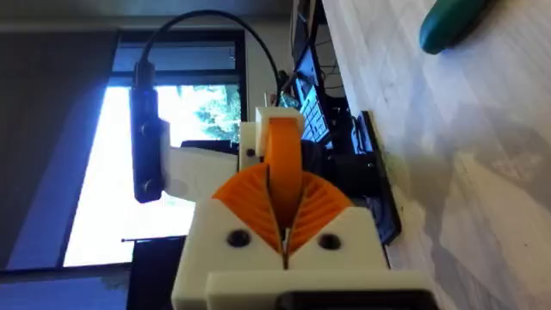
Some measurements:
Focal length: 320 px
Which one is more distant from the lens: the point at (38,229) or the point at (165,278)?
point at (38,229)

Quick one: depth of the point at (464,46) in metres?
0.3

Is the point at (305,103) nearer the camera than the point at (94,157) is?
yes

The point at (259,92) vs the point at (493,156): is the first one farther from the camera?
yes

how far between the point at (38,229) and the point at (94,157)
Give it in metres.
0.6

